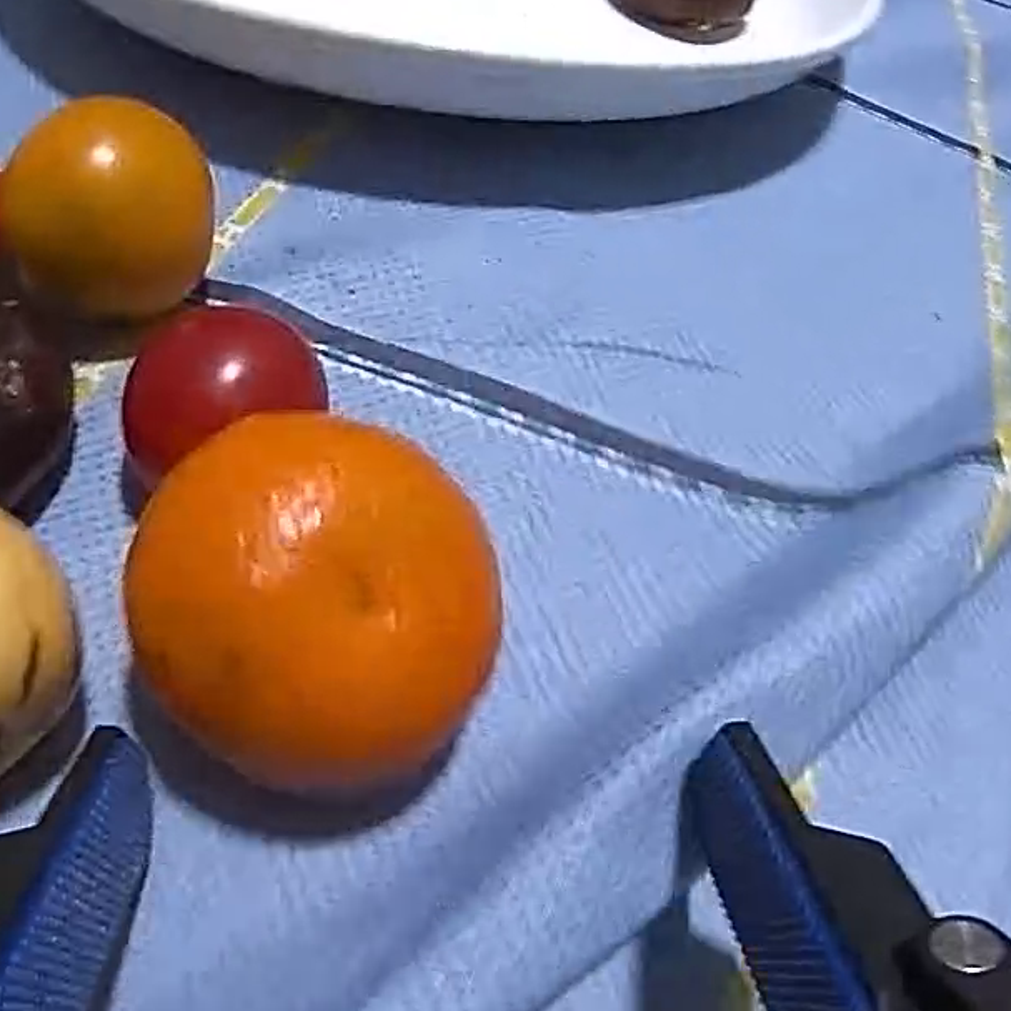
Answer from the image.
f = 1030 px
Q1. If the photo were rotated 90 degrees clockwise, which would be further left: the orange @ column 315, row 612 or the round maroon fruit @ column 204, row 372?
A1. the orange

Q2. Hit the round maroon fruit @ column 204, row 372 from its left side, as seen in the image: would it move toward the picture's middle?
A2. yes

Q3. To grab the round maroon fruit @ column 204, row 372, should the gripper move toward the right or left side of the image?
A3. left

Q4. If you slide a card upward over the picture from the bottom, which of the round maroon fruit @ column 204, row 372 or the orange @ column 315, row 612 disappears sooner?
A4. the orange

